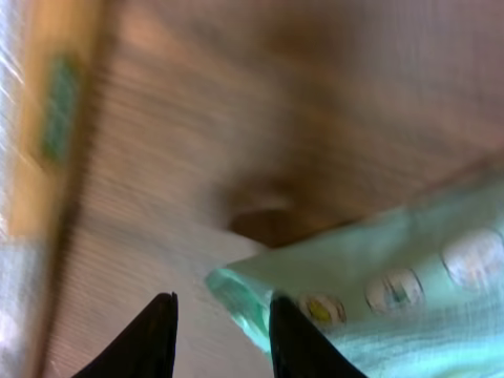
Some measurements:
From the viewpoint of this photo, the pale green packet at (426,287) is 10.1 centimeters away.
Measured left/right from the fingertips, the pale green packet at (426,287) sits 6.1 centimeters right.
